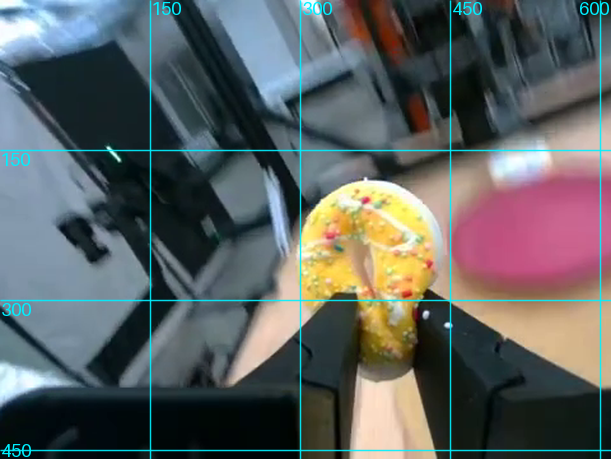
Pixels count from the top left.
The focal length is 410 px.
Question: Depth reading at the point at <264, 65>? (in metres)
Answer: Roughly 4.74 metres.

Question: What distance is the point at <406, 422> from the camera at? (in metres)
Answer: Roughly 0.32 metres.

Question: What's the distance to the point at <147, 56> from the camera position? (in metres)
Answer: Roughly 4.51 metres.

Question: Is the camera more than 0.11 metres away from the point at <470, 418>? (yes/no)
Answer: No.

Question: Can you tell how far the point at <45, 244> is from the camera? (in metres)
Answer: Roughly 2.39 metres.

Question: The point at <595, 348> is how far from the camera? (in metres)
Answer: Roughly 0.29 metres.

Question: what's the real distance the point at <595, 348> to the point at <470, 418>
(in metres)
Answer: Roughly 0.29 metres.

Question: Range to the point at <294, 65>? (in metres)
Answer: Roughly 4.68 metres.

